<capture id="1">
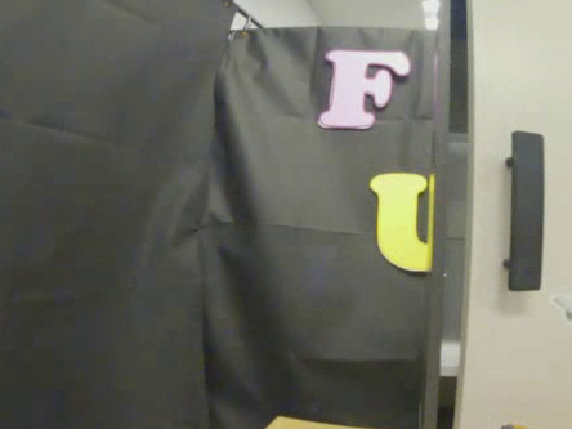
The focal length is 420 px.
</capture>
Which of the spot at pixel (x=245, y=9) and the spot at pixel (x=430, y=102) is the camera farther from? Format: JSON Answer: {"estimate": "spot at pixel (x=245, y=9)"}
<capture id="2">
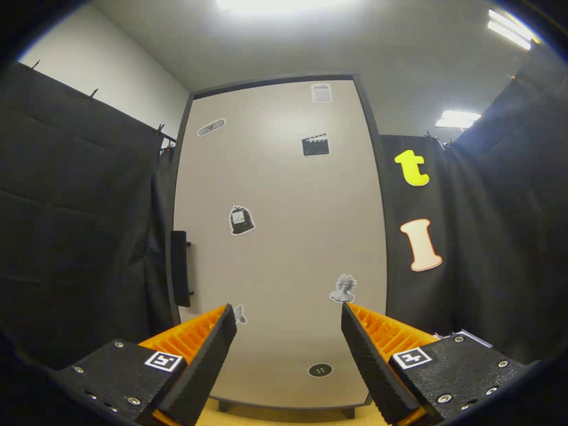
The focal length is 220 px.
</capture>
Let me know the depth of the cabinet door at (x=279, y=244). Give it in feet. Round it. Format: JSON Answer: {"estimate_ft": 1}
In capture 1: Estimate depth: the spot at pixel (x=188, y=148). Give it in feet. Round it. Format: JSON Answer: {"estimate_ft": 4}
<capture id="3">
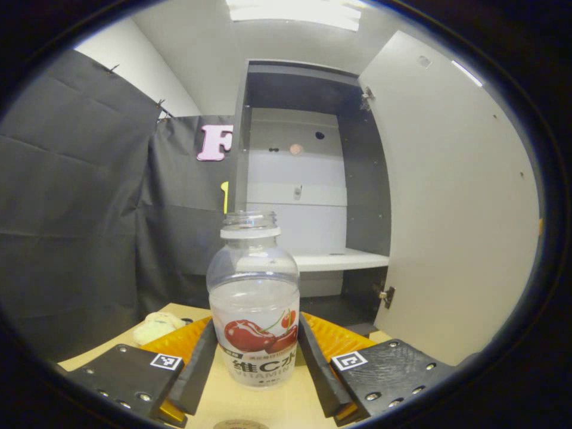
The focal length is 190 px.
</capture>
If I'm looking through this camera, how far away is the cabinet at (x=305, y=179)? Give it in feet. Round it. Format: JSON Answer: {"estimate_ft": 2}
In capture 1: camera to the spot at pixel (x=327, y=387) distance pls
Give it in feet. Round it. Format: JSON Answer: {"estimate_ft": 4}
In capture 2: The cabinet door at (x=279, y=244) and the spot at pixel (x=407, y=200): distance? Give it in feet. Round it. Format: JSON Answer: {"estimate_ft": 4}
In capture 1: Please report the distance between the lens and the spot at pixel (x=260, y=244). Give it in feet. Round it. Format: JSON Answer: {"estimate_ft": 4}
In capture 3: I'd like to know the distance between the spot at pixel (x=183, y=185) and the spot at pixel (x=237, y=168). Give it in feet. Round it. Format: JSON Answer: {"estimate_ft": 3}
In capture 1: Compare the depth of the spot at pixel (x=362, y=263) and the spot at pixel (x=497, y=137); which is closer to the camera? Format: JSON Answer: {"estimate": "spot at pixel (x=497, y=137)"}
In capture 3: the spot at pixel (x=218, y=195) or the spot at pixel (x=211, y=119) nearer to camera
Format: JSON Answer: {"estimate": "spot at pixel (x=218, y=195)"}
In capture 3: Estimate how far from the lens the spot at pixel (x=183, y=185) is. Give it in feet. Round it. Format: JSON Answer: {"estimate_ft": 3}
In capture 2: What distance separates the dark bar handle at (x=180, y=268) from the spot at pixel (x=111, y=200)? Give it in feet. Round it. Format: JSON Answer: {"estimate_ft": 4}
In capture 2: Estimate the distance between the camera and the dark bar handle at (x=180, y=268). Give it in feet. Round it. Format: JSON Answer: {"estimate_ft": 1}
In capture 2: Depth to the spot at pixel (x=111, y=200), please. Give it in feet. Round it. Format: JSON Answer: {"estimate_ft": 3}
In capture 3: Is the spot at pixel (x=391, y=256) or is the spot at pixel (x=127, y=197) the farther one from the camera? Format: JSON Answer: {"estimate": "spot at pixel (x=127, y=197)"}
